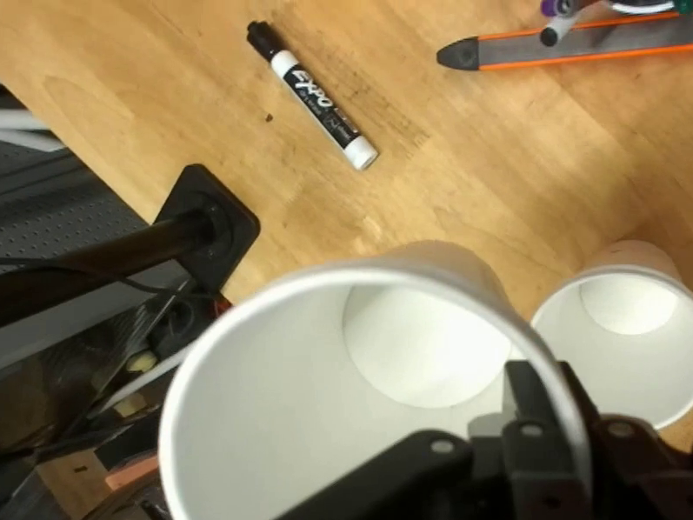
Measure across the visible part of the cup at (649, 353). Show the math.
Physical span ~ 8.3 cm
Edges: (584, 270), (691, 406)
Span in the image = sqrt((691 - 584)**2 + (406 - 270)**2) = 173 px
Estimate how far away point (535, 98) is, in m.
0.396
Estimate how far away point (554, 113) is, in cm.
39.5
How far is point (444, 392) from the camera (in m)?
0.234
